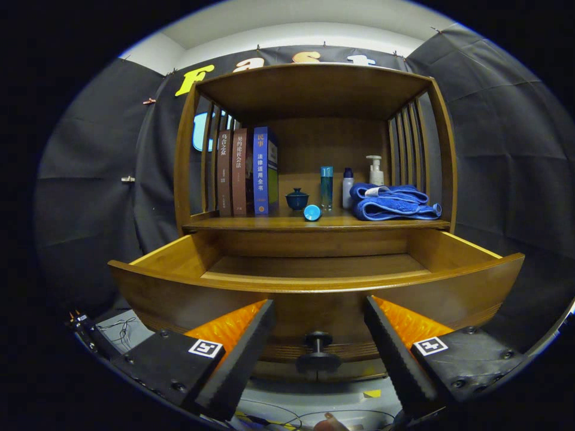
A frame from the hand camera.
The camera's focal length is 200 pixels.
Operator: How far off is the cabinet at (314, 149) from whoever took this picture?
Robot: 614 millimeters
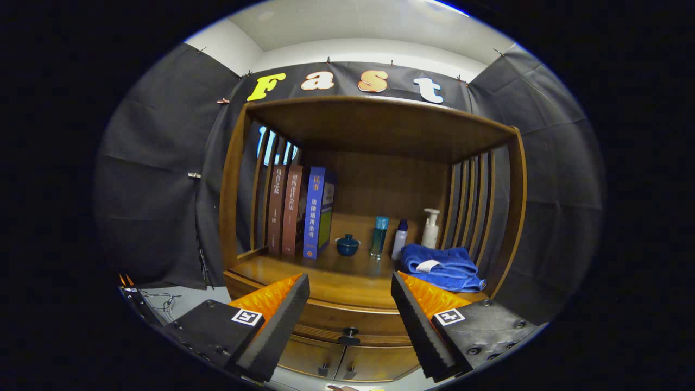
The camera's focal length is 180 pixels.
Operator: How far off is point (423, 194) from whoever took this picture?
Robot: 598 millimeters
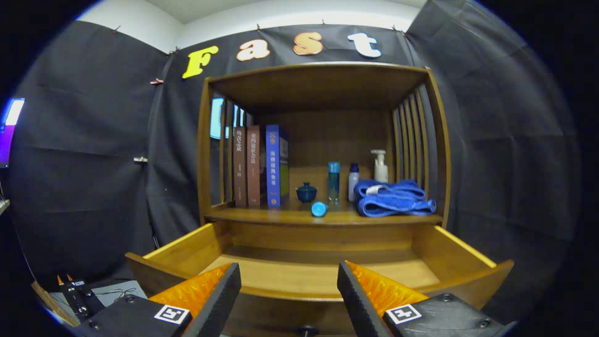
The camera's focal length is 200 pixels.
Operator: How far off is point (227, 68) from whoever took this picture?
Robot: 1127 millimeters
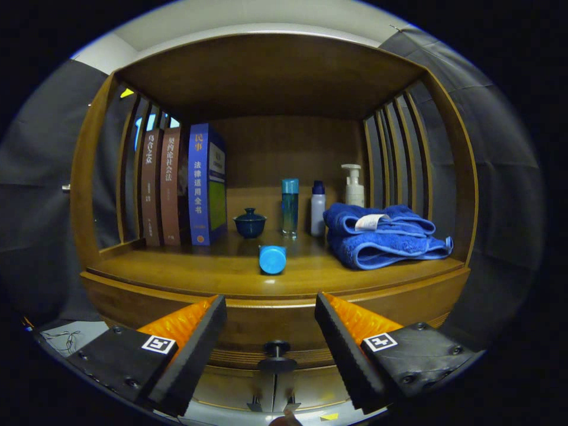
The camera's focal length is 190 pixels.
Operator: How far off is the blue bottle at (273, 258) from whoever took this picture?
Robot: 202 millimeters
